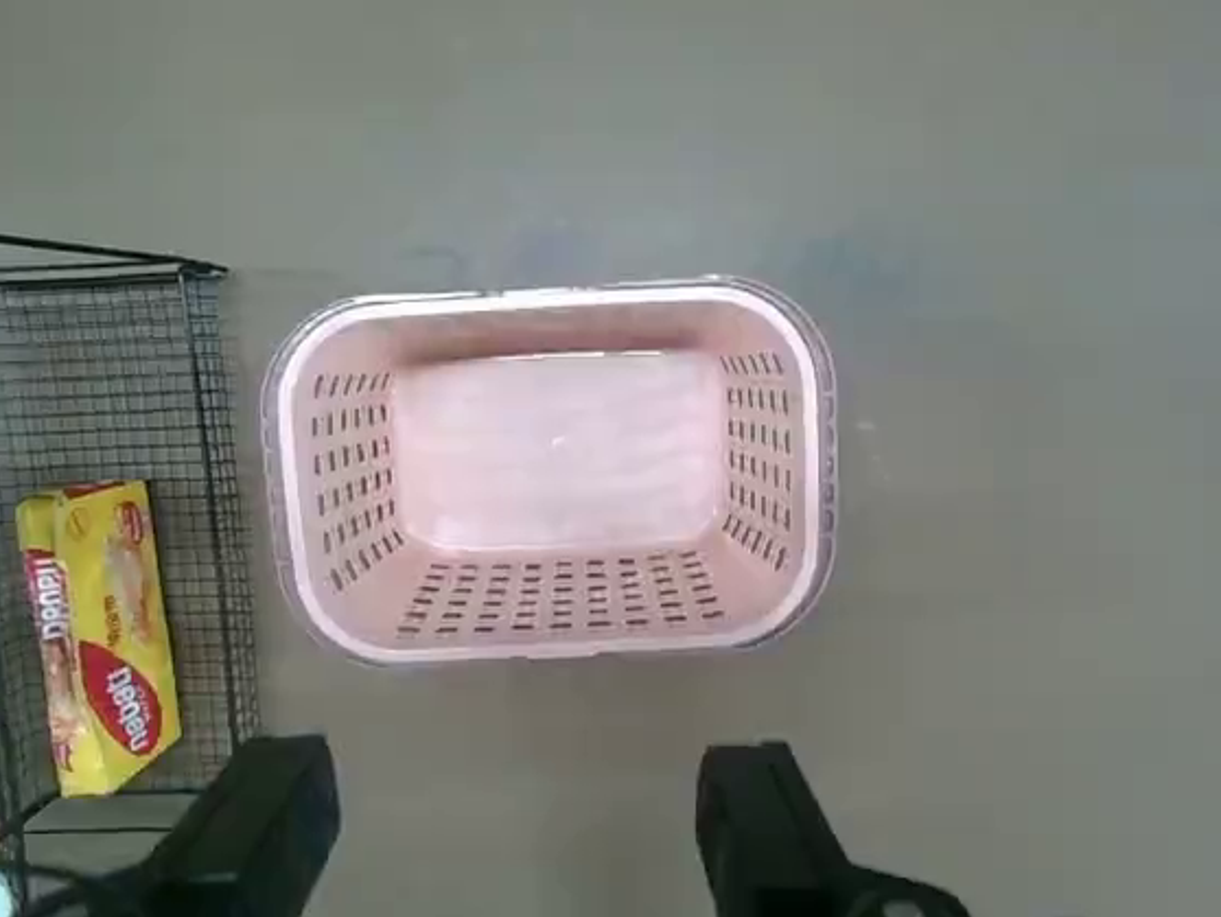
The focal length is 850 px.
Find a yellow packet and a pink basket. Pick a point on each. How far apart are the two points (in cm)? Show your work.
Yellow packet: at (103, 659), depth ≈ 56.3 cm
Pink basket: at (550, 600), depth ≈ 53.6 cm
Offset across the image ≈ 30.3 cm
Depth offset = 56.3 - 53.6 = 2.7 cm
Distance = √(offset across the image² + depth offset²) = √(30.3² + 2.7²) = 30.4 cm
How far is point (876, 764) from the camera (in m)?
0.651
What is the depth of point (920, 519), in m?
0.622
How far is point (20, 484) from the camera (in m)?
0.621
